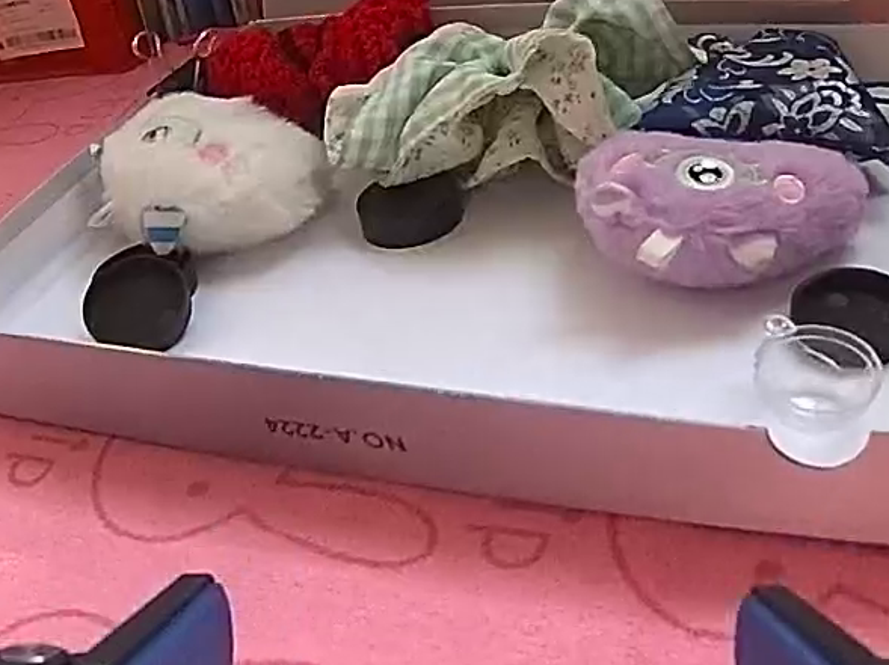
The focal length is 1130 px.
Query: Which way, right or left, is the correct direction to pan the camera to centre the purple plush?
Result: right
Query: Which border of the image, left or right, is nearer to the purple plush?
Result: right
